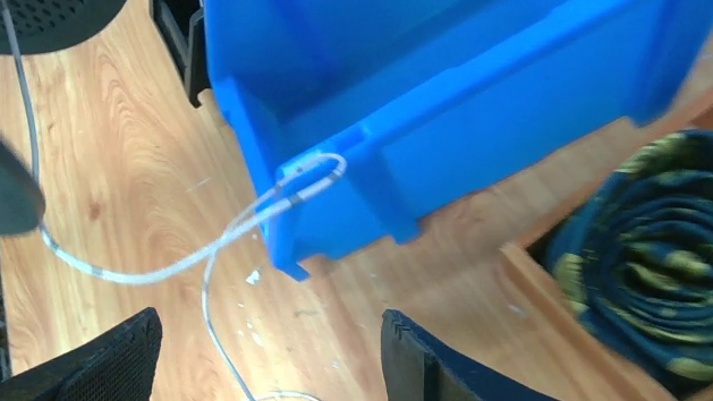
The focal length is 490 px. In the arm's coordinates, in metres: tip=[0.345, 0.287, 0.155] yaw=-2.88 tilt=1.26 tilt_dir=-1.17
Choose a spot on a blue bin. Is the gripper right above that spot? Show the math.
Blue bin: pixel (431, 82)
Where the gripper would land: (272, 321)
Gap right in the picture: about 0.053 m
Gap up in the picture: about 0.093 m
Picture right, in the arm's axes = (cos(yaw), sin(yaw)) = (cos(-2.88), sin(-2.88)) = (-0.966, -0.259)
Picture up, in the arm's axes = (-sin(yaw), cos(yaw)) = (0.259, -0.966)
Move = gap right * picture right + gap up * picture up = 0.053 * (-0.966, -0.259) + 0.093 * (0.259, -0.966) = (-0.027, -0.104) m
Goal = tip + move = (0.345, 0.287) + (-0.027, -0.104) = (0.318, 0.183) m
Length of the move = sqrt((-0.027)^2 + (-0.104)^2) = 0.107 m
Lined up (within 0.02 m)? 0.107 >= 0.02, so no
